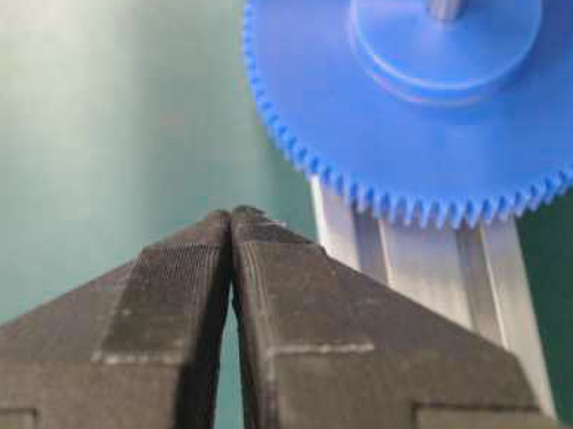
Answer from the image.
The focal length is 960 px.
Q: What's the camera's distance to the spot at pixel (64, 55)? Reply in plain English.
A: Along the camera's viewing axis, the spot at pixel (64, 55) is 353mm out.
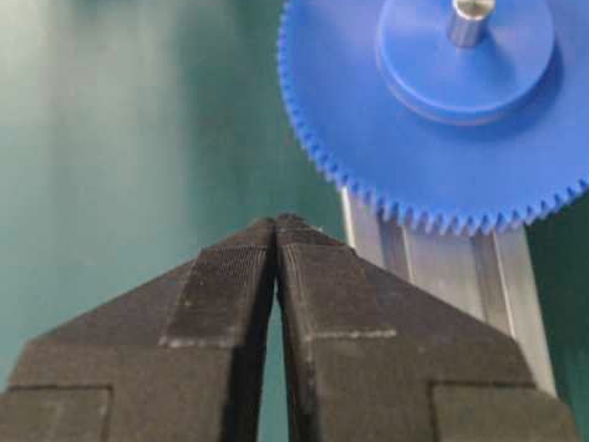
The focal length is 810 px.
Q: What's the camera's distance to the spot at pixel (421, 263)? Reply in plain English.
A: Along the camera's viewing axis, the spot at pixel (421, 263) is 278mm out.
